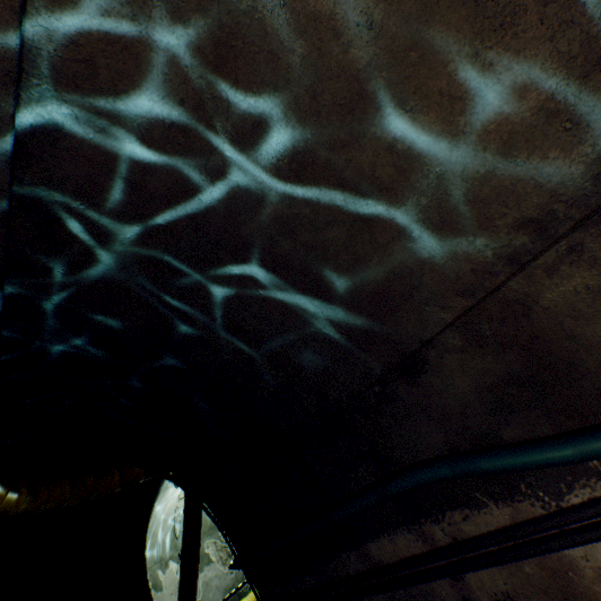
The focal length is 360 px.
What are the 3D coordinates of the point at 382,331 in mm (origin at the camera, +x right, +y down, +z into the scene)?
(515, 205, 2342)

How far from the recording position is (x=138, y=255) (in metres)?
2.29

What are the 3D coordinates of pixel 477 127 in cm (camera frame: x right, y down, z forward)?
(80, -79, 176)

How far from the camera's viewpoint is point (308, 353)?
2634mm

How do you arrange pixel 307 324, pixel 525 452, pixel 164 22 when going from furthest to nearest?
1. pixel 307 324
2. pixel 525 452
3. pixel 164 22

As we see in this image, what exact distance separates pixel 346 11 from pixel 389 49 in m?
0.24

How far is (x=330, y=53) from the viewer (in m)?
1.68

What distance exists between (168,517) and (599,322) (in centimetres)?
1295

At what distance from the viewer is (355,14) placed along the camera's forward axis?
62.8 inches

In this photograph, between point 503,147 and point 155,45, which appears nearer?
point 155,45

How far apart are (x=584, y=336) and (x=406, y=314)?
836 mm

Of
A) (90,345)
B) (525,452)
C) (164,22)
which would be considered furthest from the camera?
(90,345)

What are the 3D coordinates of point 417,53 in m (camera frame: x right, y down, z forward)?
(0.50, -1.06, 1.66)

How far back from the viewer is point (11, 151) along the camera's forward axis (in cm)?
155

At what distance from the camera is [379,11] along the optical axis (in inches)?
62.6

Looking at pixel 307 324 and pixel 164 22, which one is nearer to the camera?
pixel 164 22

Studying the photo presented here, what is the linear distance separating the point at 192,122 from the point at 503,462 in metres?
2.37

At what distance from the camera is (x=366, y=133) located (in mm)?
1860

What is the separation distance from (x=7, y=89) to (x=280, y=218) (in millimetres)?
1330

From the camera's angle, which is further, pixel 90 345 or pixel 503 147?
pixel 90 345

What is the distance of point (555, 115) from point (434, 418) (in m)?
1.67

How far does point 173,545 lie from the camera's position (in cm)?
1112

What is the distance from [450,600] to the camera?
2363 millimetres
